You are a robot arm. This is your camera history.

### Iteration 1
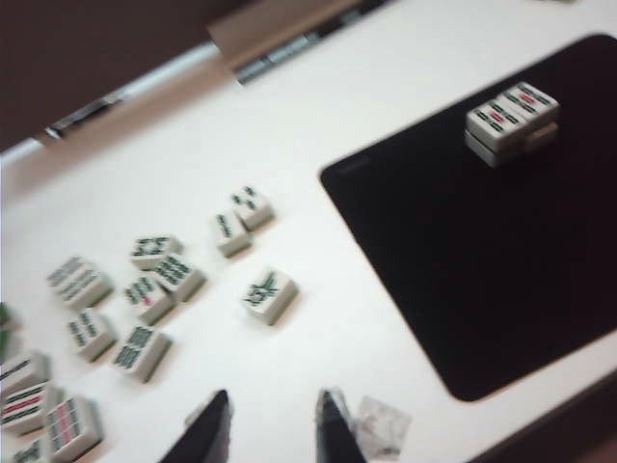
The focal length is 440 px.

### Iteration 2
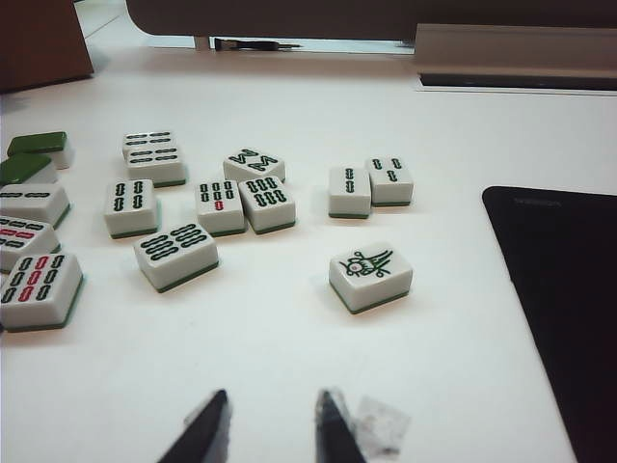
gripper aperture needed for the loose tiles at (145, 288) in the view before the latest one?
4.6 centimetres.

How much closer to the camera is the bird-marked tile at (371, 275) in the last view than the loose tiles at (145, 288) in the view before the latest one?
16.8 centimetres.

